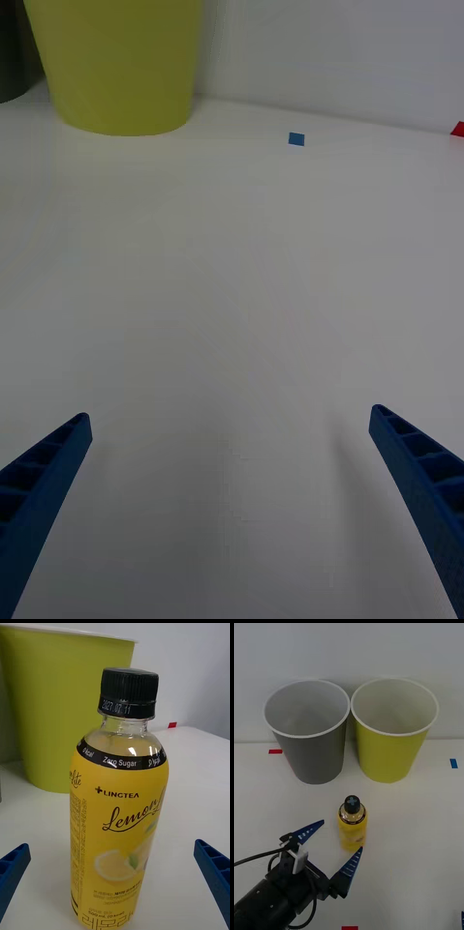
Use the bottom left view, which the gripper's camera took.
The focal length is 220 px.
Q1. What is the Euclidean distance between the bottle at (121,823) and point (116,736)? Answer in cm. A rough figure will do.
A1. 5 centimetres

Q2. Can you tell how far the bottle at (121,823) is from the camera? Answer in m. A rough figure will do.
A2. 0.13 metres

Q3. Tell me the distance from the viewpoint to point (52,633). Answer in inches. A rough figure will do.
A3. 10 inches

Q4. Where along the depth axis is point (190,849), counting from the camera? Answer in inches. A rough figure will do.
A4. 11 inches

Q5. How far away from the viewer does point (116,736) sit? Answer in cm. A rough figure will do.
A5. 12 centimetres

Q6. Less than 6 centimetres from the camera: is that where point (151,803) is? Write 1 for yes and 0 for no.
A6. 0

